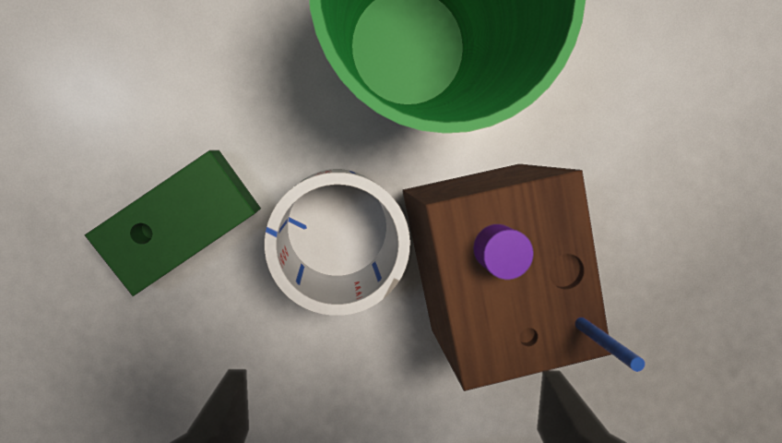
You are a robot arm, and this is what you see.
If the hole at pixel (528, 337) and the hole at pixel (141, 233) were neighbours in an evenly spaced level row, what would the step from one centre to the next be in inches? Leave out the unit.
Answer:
5.9
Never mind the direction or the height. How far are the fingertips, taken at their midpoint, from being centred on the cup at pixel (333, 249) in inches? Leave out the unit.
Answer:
1.0
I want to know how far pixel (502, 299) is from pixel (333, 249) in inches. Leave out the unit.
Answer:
3.3
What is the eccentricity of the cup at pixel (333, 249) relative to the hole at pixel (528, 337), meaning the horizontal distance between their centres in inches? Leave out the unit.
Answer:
2.9
